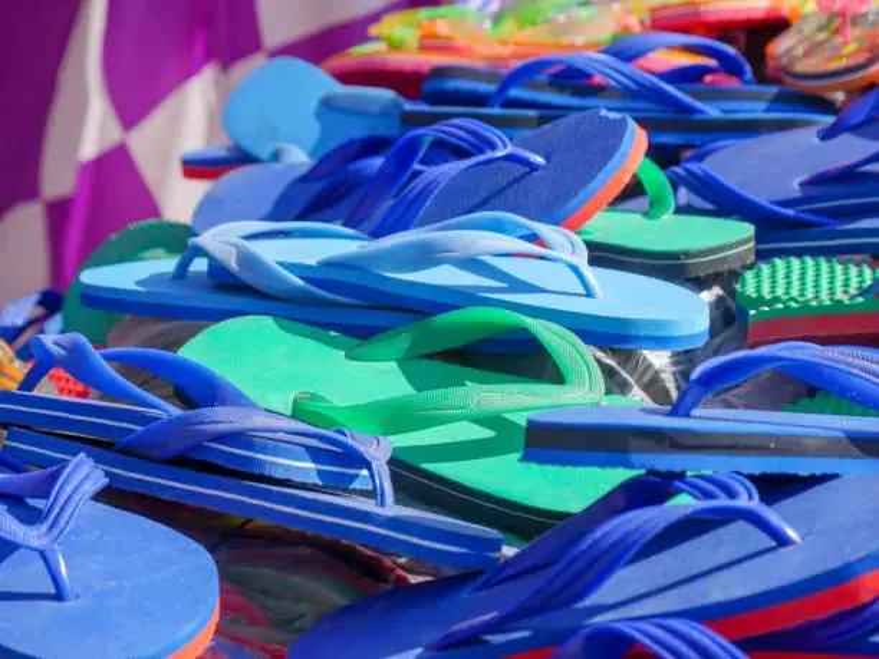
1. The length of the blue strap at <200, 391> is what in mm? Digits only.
145
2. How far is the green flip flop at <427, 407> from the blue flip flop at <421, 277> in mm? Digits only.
129
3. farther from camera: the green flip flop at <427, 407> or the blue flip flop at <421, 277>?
blue flip flop
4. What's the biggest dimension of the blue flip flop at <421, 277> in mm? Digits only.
279
